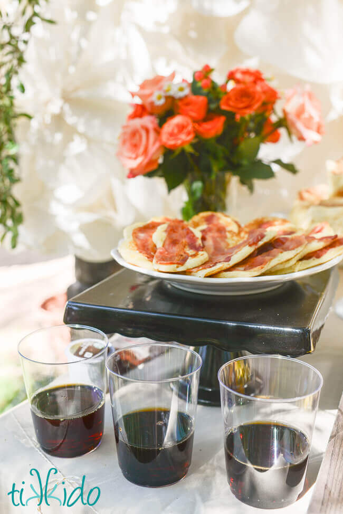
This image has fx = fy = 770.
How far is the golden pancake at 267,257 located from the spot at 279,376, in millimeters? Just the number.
128
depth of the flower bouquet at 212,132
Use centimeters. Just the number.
101.5
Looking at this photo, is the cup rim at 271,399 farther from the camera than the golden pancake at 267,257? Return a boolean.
false
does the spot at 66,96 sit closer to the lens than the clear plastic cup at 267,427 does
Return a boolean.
false
